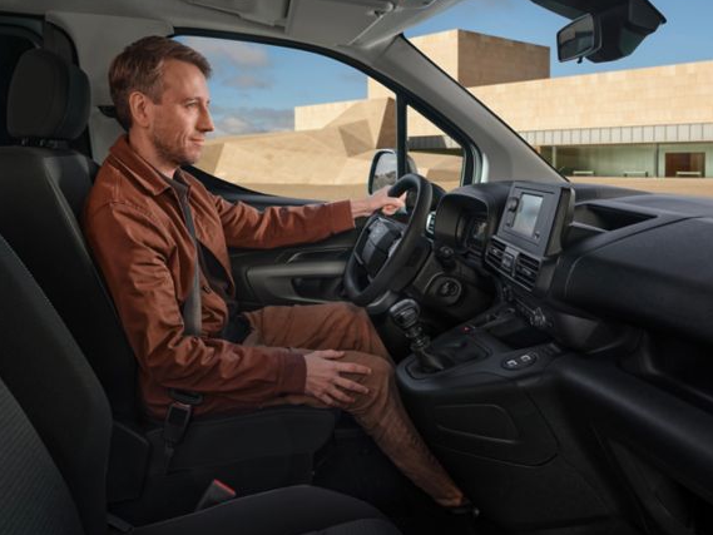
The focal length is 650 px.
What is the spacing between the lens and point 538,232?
4.76 ft

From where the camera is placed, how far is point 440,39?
1673cm

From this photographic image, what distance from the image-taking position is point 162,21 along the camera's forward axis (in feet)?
9.18

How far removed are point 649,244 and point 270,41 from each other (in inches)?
86.4

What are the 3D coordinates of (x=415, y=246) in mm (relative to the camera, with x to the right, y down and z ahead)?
(175, -63, 1925)

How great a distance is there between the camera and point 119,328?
1479 mm

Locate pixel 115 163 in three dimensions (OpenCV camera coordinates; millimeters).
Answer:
(-594, -257, 1596)

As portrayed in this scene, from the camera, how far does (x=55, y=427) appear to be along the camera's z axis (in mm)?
933

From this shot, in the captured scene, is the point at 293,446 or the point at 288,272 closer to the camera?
the point at 293,446

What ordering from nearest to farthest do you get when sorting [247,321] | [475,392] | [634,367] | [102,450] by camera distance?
[102,450]
[634,367]
[475,392]
[247,321]

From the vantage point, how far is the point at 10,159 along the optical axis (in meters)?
1.40

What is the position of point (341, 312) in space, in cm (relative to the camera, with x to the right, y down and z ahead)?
(-5, 14, 206)

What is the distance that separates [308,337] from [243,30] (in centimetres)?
155

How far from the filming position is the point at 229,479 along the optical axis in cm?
159

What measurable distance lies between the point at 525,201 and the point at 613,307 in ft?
1.43

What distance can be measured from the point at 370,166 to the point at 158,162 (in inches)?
46.1

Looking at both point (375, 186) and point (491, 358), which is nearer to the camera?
point (491, 358)

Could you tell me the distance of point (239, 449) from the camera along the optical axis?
60.8 inches

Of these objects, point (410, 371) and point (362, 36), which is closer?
point (410, 371)

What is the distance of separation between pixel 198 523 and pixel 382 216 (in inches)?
52.7

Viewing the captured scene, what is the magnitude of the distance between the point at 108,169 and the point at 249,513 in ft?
2.98

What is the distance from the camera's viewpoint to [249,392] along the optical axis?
1530mm

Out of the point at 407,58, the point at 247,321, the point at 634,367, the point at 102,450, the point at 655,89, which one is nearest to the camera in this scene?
the point at 102,450
